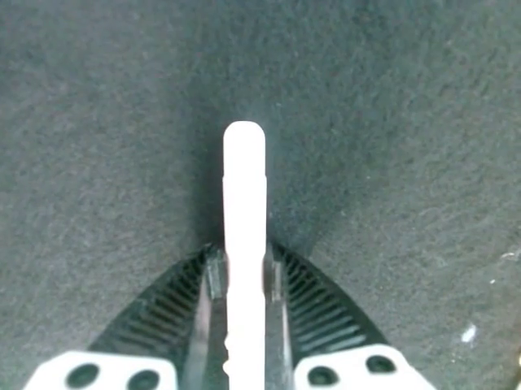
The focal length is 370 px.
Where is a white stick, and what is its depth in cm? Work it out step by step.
Position in the image: (245, 142)
Edge pixels: (227, 255), (264, 255)
Size in the image = 264 − 227 = 37 px
Real size ≈ 1.3 cm
Depth = focal length × real size / size in the image = 370 × 1.3 / 37 = 13.0 cm
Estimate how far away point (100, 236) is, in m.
0.135
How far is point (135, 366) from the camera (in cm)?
7.5
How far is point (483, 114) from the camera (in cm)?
12.4
